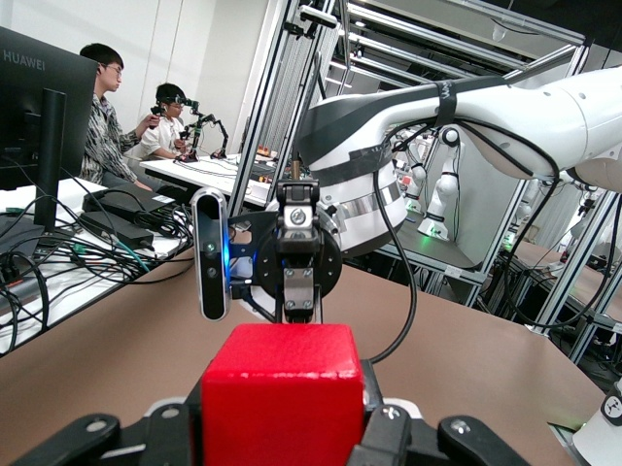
| the surface at <301, 207> distance from lens (inches) | 13.4 |
| depth reading for the surface at <469, 212> (inches) | 98.7 |
| true distance the surface at <343, 313> to the surface at <469, 212> (inches) | 71.6 |
| depth at the surface at <383, 282> (inches) | 53.5 |
| camera-to-surface at <295, 236> distance (inches) | 12.8 |
| sensor-to-surface at <398, 285> distance (inches) | 54.3 |
| farther object (the surface at <472, 122> | the surface at <343, 313>) | surface at <343, 313> |
| 3D dist the surface at <301, 207> to the surface at <472, 122> (inches) | 9.4 |
